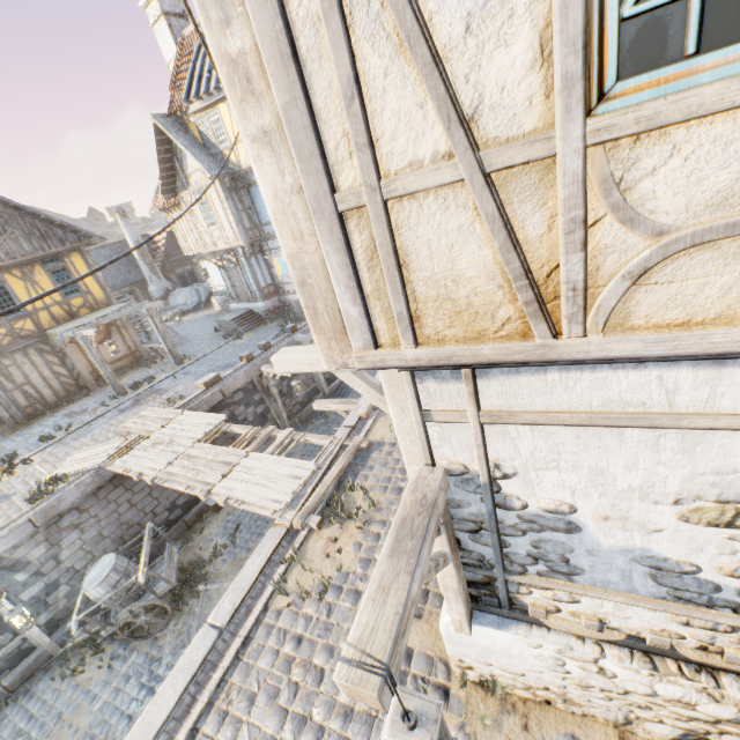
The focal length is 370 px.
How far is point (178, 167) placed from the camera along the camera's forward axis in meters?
18.3

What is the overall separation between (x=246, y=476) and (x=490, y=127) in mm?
7866

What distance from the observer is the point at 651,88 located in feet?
4.50

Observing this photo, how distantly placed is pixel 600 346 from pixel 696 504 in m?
1.44

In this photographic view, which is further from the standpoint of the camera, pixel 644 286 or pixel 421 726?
pixel 421 726

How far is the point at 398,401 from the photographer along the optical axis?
3.58m

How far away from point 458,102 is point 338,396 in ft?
53.0

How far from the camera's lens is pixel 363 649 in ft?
6.32

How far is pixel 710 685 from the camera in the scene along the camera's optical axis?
2908 millimetres

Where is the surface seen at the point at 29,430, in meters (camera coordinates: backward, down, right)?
(-14.74, 2.42, -13.57)

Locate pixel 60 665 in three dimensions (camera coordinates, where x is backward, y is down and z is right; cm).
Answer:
(-907, 724, -758)

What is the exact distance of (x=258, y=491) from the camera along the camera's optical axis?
750 cm

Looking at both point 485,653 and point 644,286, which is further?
point 485,653

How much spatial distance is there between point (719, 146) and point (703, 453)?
5.54 feet

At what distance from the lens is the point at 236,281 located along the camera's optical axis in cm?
2027

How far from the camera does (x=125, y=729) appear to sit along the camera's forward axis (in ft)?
24.9

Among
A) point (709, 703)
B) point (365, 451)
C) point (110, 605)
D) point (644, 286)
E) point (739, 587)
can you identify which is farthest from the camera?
point (110, 605)

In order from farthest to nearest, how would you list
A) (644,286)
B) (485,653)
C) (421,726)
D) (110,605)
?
(110,605) > (485,653) > (421,726) > (644,286)

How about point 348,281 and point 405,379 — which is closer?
point 348,281

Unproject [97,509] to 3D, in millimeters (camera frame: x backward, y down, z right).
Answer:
(-10531, 3966, -7750)

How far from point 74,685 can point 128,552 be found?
2.82m

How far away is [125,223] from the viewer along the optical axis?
27266mm

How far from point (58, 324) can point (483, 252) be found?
20418mm
